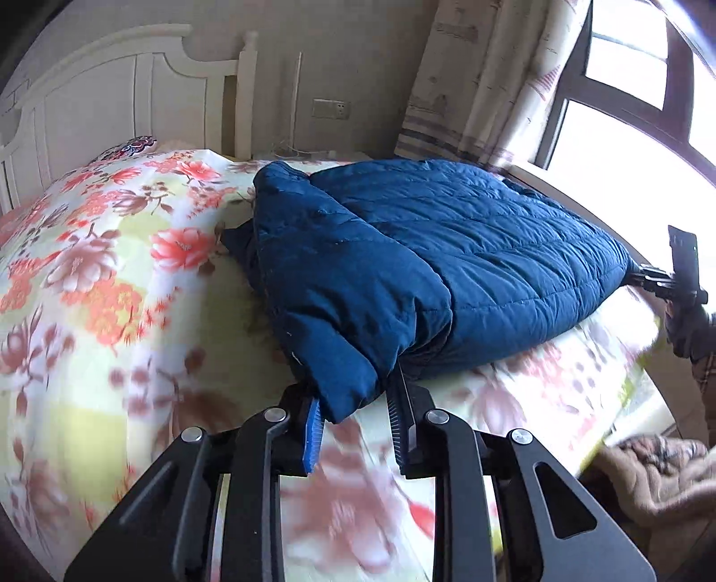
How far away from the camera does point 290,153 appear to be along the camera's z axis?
98.5 cm

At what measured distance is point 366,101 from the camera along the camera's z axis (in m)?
1.02

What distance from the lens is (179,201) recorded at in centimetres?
27.7

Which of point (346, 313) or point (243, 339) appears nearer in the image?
point (346, 313)

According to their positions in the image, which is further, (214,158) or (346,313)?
(214,158)

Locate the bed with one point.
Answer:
[112,269]

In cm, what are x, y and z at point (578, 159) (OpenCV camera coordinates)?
(93.0, -57.9, 78.8)

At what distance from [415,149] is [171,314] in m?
1.03

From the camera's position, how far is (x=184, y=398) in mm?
135

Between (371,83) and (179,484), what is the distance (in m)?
1.36

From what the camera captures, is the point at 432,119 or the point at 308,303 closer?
the point at 308,303

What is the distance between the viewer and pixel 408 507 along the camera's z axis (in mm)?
112

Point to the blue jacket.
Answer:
[448,251]

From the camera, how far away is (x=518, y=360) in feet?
0.65

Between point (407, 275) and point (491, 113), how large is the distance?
843 mm

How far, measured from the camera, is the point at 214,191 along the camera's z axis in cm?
33.7

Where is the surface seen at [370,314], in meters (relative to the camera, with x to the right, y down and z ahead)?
(0.004, 0.007, 0.108)

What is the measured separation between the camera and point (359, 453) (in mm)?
134

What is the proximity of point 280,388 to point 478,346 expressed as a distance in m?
0.12
